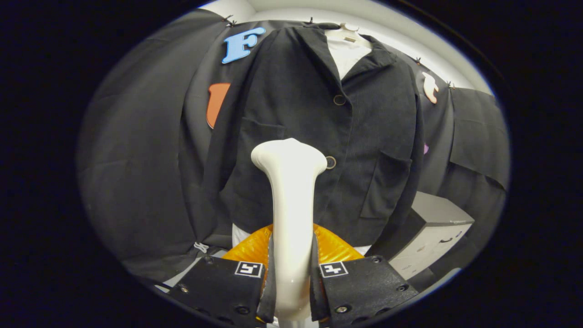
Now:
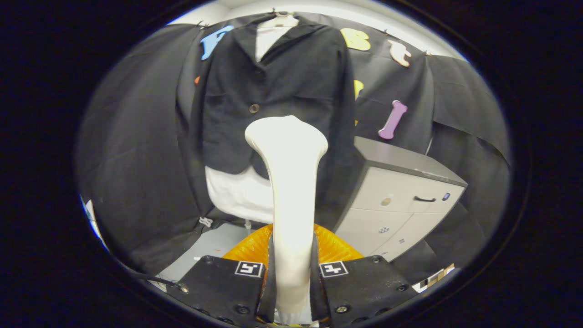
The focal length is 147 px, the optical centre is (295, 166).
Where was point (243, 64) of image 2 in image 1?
[315, 82]
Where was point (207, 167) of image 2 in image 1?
[236, 228]
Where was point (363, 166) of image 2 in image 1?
[419, 228]
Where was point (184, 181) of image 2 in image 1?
[181, 206]
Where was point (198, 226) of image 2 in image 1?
[192, 250]
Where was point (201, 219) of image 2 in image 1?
[196, 244]
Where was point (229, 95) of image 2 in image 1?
[290, 129]
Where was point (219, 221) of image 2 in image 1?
[216, 248]
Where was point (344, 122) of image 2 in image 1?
[409, 182]
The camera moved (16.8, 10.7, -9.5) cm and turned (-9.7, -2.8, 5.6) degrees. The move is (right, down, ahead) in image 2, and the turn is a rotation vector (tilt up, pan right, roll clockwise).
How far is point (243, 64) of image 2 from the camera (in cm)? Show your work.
Match in image 1: (315, 82)
Lens distortion: too large to triangulate
Depth by eye ~ 28.0 cm
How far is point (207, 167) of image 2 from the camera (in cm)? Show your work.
Match in image 1: (236, 228)
Lens distortion: too large to triangulate
Depth by eye ~ 38.3 cm
